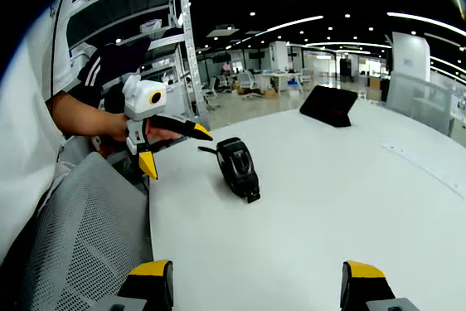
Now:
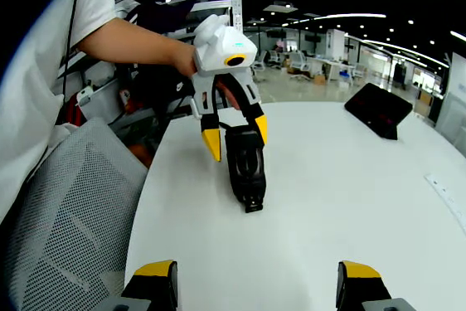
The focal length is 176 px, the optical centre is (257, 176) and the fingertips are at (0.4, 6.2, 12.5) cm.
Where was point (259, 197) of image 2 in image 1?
[255, 188]
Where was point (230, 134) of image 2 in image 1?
[221, 147]
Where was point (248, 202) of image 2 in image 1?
[248, 194]
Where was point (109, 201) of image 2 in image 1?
[119, 228]
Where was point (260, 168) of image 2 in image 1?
[251, 166]
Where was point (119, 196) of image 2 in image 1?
[128, 223]
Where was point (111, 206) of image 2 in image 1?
[123, 233]
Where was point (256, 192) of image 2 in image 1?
[252, 186]
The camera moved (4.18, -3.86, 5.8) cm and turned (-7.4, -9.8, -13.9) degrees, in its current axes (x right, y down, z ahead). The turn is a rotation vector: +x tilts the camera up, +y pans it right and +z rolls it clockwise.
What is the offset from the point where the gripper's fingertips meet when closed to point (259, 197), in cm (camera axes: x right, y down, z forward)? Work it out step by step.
Match in image 1: (255, 188)
Lens distortion: small
With the camera's turn undone = (255, 188) rotated by (7.4, 9.8, 13.9) degrees = (285, 168)
Parallax in y = 168 - 197 = -29 px
Pixels from centre = 168 - 176 = -8 px
Depth = (focal length * move down - pixels from centre * move ahead) / parallax = (176 * (-3.86) - (-8) * 5.8) / (-29) = (-679.36 - (-46.4)) / (-29) = -632.96 / (-29) = 21.8 cm
Right of the camera = (x - centre x) * depth / focal length = (259 - 257) * 21.8 / 176 = 0.2 cm
Down from the camera = (y - centre y) * depth / focal length = (197 - 176) * 21.8 / 176 = 2.6 cm
From the fingertips = (right, down, depth) - fingertips = (0.2, 2.6, 21.8) - (0.4, 6.2, 12.5) = (-0.2, -3.6, 9.3) cm
Between the fingers? no
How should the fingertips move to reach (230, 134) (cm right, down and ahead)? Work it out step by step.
Match in image 1: (221, 147)
Lens distortion: small
With the camera's turn undone = (221, 147) rotated by (7.4, 9.8, 13.9) degrees = (262, 119)
Parallax in x = 262 - 230 = 32 px
Pixels from centre = 262 - 257 = 5 px
Depth = (focal length * move right - pixels from centre * move ahead) / parallax = (176 * 4.18 - 5 * 5.8) / 32 = (735.68 - 29) / 32 = 706.68 / 32 = 22.1 cm
Right of the camera: about -3.6 cm
Down from the camera: about -5.4 cm
From the fingertips = (right, down, depth) - fingertips = (-3.6, -5.4, 22.1) - (0.4, 6.2, 12.5) = (-4.0, -11.6, 9.6) cm
Between the fingers? no
